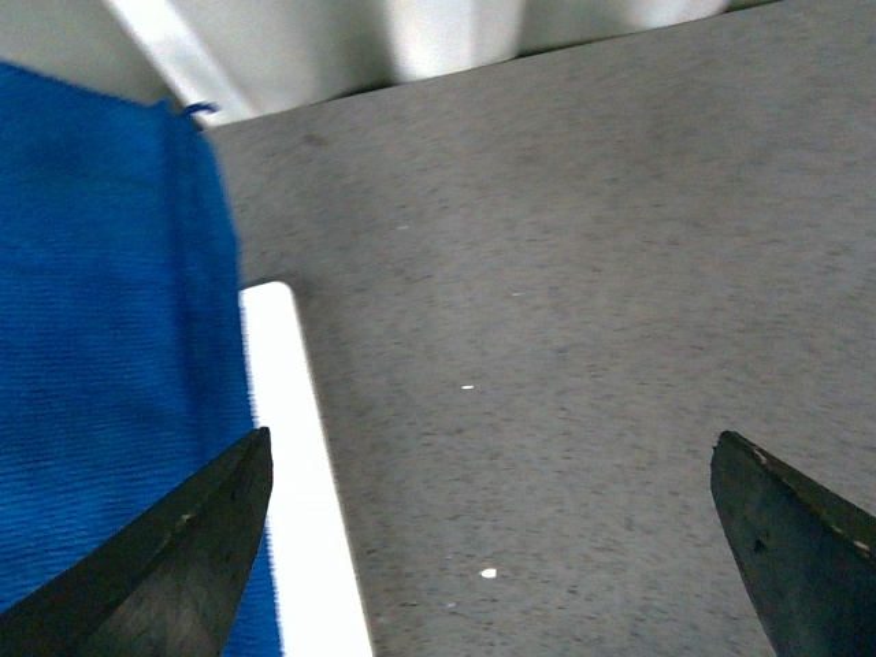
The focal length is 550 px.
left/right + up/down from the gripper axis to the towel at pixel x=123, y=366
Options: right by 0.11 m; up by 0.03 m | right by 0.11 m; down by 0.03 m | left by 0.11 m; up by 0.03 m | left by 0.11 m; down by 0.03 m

left by 0.11 m; down by 0.03 m

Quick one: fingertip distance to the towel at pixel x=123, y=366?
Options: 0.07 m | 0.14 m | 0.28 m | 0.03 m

0.14 m

